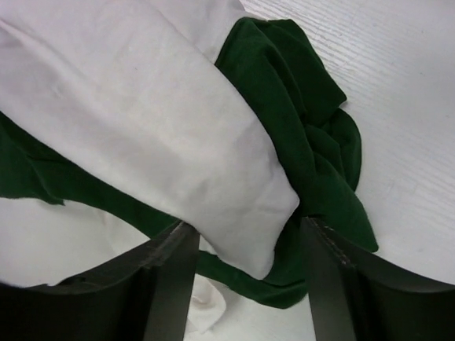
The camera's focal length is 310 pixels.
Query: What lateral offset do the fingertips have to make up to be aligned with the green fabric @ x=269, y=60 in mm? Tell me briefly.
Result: Approximately 11 millimeters right.
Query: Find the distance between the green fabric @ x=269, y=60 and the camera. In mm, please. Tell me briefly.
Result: The camera is 166 millimeters from the green fabric @ x=269, y=60.
